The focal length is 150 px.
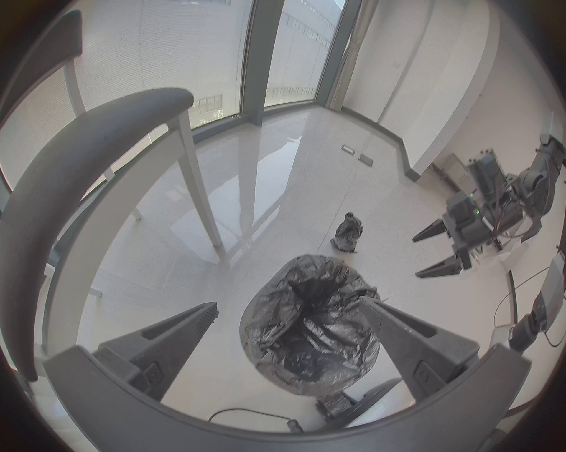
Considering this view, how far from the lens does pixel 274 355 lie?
17.4 centimetres

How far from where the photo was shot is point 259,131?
3.198ft

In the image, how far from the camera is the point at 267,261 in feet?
1.638

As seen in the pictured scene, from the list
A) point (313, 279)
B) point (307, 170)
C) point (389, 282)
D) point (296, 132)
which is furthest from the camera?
point (296, 132)

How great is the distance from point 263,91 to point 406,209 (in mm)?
1256

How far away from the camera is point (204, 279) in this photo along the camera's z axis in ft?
1.386

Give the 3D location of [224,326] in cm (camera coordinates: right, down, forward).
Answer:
(-16.6, 28.2, 36.5)

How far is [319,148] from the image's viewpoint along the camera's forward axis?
1.002m

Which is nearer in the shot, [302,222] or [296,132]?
[302,222]

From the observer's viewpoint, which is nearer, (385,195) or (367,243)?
(367,243)

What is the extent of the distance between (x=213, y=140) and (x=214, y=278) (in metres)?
0.826

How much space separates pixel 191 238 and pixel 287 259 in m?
0.343

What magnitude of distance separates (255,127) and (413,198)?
133.6 centimetres

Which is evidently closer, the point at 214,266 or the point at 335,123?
the point at 214,266

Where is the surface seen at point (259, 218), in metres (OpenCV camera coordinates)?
(-0.093, -0.033, 0.584)

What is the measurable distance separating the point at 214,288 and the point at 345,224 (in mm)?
454

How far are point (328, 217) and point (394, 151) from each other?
66.39 inches

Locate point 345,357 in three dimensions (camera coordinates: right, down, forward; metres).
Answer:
(0.114, 0.240, 0.214)

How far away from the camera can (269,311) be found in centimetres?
21.0

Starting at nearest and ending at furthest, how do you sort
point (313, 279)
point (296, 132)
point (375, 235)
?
point (313, 279) → point (375, 235) → point (296, 132)

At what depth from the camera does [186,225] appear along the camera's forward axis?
50.0cm

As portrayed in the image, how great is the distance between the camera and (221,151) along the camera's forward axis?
2.525 ft

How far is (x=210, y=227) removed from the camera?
388 mm
